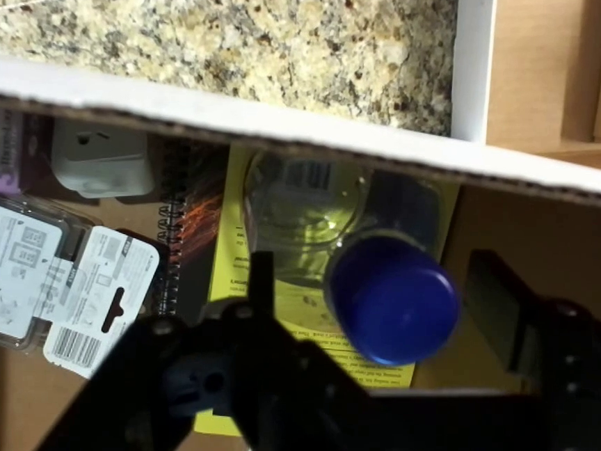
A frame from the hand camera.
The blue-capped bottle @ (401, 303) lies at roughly 12 cm from the camera.
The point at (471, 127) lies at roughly 32 cm from the camera.
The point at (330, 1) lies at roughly 32 cm from the camera.
